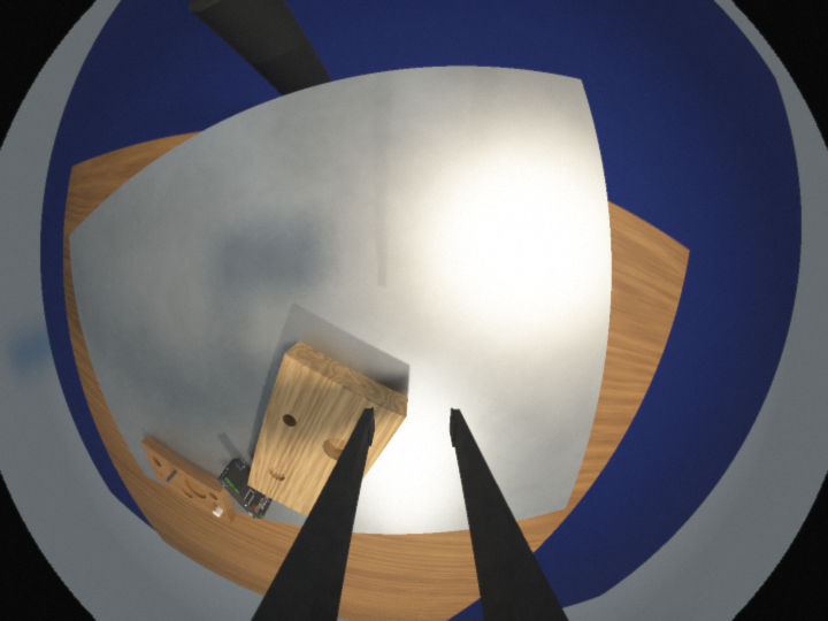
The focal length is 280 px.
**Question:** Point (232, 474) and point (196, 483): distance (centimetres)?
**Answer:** 10.6

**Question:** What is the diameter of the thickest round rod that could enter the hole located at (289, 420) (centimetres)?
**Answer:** 1.1

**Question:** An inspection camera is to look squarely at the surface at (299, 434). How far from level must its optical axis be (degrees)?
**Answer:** 90

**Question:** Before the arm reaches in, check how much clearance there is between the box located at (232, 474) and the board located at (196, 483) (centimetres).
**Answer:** 5.3

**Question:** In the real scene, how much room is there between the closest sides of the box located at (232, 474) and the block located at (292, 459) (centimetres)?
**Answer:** 1.2

